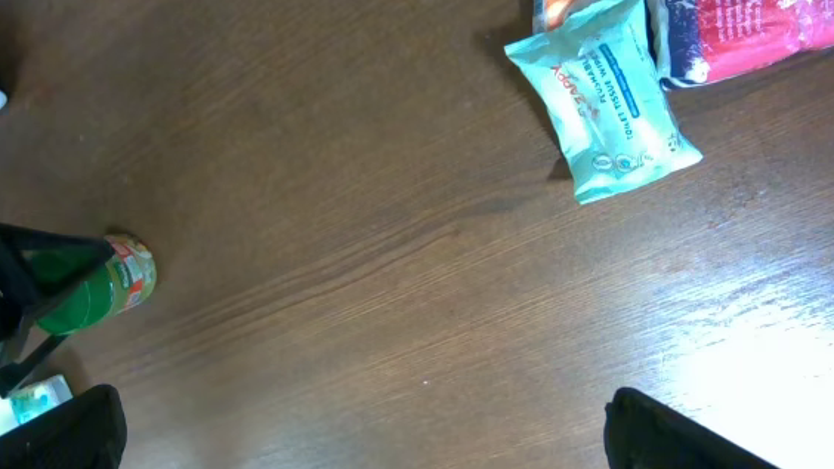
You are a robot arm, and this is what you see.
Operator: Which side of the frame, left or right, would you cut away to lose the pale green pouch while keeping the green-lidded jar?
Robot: Right.
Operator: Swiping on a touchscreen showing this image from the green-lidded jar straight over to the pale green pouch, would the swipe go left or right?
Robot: Right.
